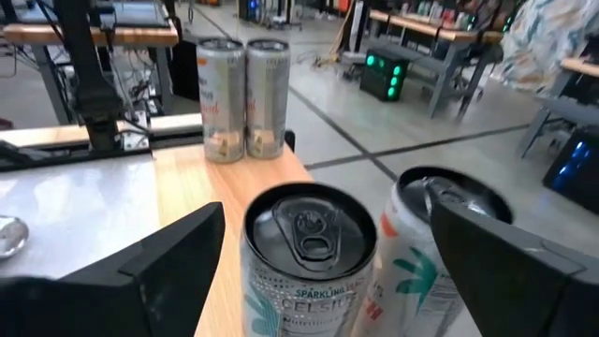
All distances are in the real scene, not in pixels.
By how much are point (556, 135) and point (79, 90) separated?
10.980 feet

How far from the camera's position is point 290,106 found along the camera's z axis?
10.052ft

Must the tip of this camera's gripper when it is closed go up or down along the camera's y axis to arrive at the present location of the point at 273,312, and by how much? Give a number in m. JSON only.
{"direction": "down", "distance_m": 0.044}

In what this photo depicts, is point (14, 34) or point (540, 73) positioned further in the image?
point (540, 73)

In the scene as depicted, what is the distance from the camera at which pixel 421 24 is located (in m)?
2.980

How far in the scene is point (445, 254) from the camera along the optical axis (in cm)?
9.7

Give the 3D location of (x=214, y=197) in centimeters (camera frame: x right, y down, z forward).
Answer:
(-10.1, 3.7, 36.6)

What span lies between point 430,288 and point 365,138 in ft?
8.332

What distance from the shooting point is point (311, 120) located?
283.2 centimetres

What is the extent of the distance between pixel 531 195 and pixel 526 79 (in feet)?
8.996

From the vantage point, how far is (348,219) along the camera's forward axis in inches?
5.45

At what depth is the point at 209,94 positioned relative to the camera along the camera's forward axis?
0.367 metres

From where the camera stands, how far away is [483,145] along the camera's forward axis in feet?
8.813

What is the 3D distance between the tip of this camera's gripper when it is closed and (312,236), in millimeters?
23

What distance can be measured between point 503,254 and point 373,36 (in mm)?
4057

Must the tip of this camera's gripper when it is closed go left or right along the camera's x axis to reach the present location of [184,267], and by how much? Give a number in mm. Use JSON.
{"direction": "left", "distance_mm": 39}

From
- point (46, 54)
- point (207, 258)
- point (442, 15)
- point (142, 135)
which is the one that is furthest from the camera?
point (442, 15)

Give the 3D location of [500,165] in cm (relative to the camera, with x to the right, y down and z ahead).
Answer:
(161.2, -1.4, 240.3)

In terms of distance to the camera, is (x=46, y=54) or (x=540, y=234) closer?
(x=46, y=54)

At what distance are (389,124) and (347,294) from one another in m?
2.931

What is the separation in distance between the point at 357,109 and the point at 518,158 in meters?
1.468

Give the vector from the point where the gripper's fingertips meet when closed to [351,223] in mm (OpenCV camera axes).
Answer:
(13, 7, 28)

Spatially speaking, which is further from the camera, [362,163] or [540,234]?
[362,163]

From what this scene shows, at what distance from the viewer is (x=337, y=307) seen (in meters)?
0.128

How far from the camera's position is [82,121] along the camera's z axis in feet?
2.008

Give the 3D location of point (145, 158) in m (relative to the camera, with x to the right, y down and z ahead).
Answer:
(-0.343, -0.019, 0.677)

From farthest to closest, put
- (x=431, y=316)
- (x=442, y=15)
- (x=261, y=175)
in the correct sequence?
(x=442, y=15), (x=261, y=175), (x=431, y=316)
